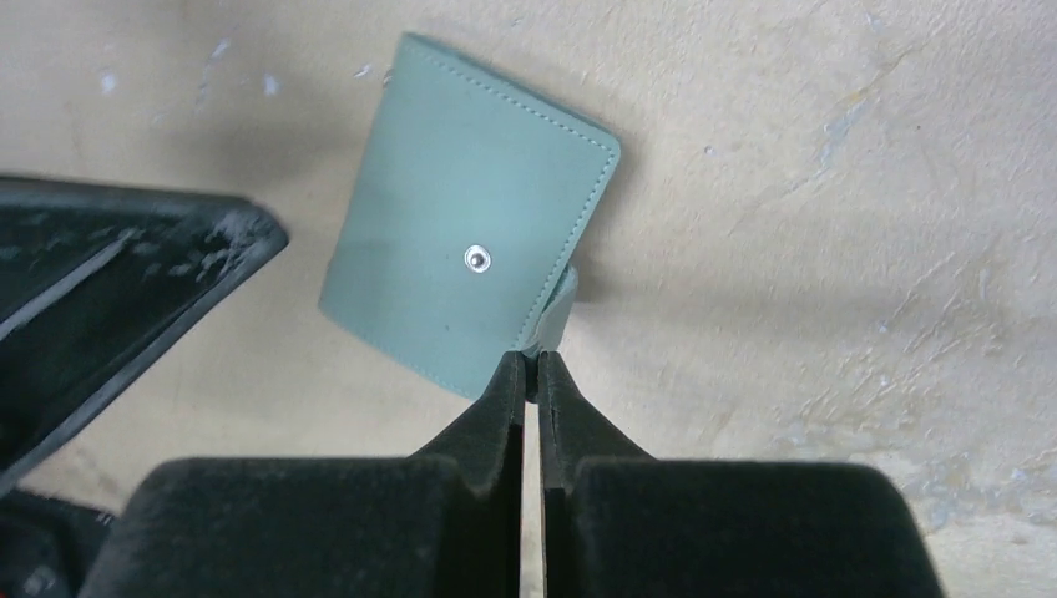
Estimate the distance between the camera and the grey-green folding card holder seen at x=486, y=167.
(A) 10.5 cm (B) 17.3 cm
B
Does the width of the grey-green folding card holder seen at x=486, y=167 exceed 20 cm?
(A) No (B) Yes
A
